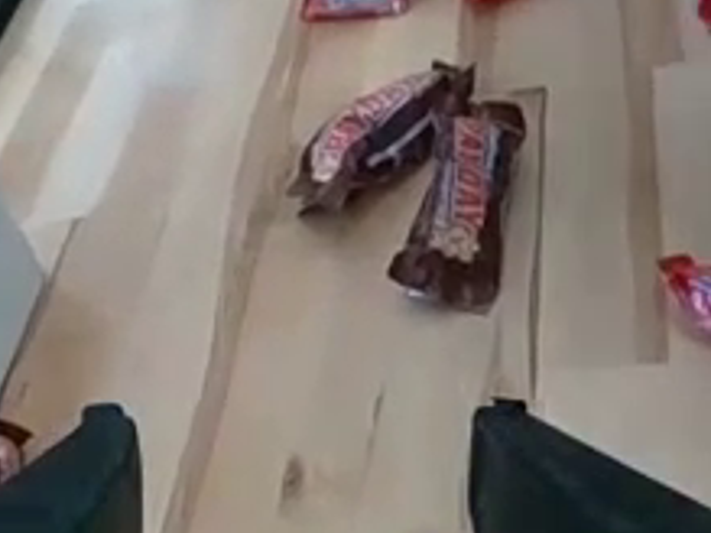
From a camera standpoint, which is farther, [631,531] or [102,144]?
[102,144]

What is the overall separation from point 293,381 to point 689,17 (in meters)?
0.24

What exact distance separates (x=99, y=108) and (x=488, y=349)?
295 mm

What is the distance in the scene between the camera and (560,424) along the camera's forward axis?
14.22 inches

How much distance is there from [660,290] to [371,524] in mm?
131

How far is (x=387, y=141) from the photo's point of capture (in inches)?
17.94

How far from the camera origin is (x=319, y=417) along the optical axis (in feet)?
1.28

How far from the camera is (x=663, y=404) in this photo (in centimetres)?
35.5

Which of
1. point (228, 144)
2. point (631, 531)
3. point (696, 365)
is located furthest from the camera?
point (228, 144)

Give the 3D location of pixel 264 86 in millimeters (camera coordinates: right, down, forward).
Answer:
(-48, -93, 545)

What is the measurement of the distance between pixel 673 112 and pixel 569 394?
142 mm

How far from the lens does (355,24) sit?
0.56 meters

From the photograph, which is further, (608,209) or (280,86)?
(280,86)

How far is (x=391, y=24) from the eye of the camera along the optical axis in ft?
1.80

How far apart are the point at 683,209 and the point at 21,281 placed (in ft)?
0.92

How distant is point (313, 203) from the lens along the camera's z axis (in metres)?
0.46

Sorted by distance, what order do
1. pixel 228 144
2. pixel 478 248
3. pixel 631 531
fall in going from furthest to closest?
pixel 228 144
pixel 478 248
pixel 631 531

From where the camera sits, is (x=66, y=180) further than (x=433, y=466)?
Yes

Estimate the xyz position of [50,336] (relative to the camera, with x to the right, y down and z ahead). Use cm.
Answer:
(-13.9, 3.2, 46.5)

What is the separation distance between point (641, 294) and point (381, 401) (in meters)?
0.10

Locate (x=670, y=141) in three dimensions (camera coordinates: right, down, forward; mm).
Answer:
(122, -49, 434)

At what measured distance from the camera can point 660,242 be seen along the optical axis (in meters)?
0.40

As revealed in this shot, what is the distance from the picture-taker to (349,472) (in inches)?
14.62
